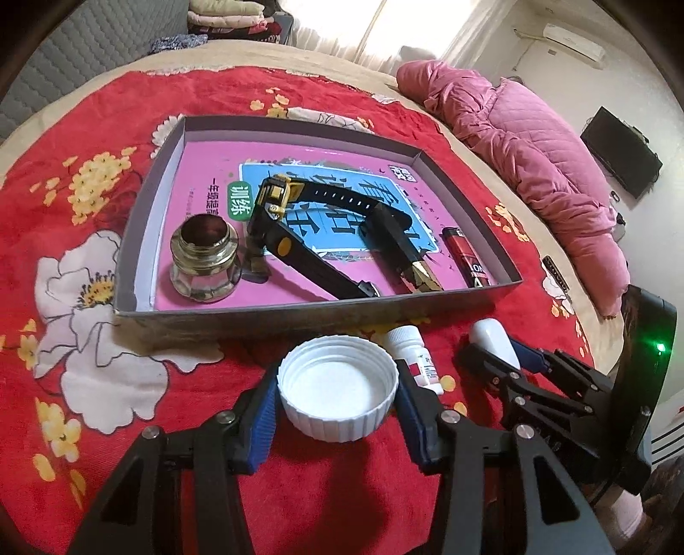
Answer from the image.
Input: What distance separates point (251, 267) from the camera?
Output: Roughly 5.9 inches from the viewpoint.
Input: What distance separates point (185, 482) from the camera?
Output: Roughly 3.1 inches from the viewpoint.
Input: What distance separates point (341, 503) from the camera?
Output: Roughly 3.9 inches from the viewpoint.
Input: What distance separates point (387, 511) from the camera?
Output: Roughly 4.0 inches from the viewpoint.
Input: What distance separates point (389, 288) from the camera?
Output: Roughly 7.0 inches from the viewpoint.
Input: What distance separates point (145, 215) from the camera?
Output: Roughly 4.8 inches from the viewpoint.
